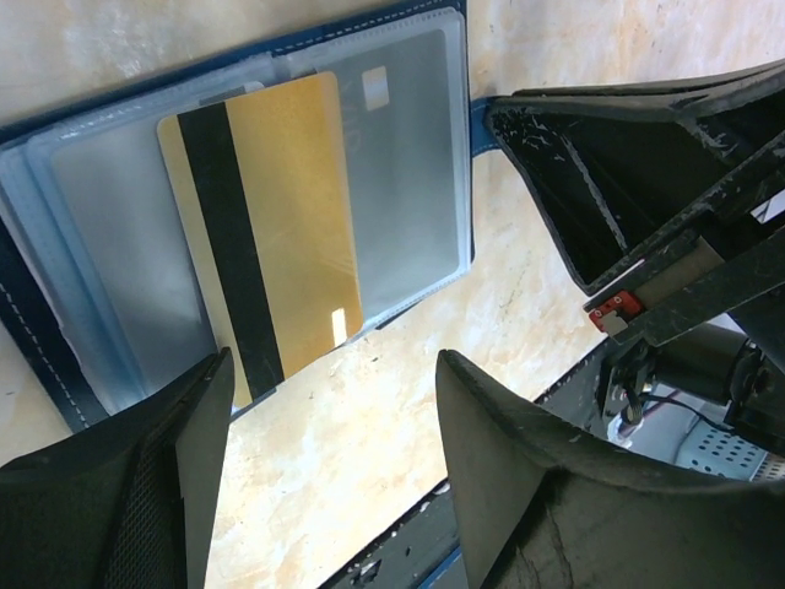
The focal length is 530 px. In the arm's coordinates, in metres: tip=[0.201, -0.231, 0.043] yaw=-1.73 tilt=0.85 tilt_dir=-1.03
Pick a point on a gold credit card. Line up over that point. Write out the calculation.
Gold credit card: at (253, 150)
Where the gripper would land: (291, 340)
Error right in the image ≈ -0.011 m
Error up in the image ≈ 0.057 m
Image right, in the arm's axes = (cos(yaw), sin(yaw)) = (cos(-1.73), sin(-1.73)) = (-0.159, -0.987)
Image up, in the arm's axes = (-sin(yaw), cos(yaw)) = (0.987, -0.159)
Move = error right × image right + error up × image up = -0.011 × (-0.159, -0.987) + 0.057 × (0.987, -0.159) = (0.058, 0.002) m
Goal = tip + move = (0.201, -0.231) + (0.058, 0.002) = (0.259, -0.229) m
Length of the move = √(0.058² + 0.002²) = 0.058 m
Already lined up (within 0.02 m)? 0.058 ≥ 0.02, so no
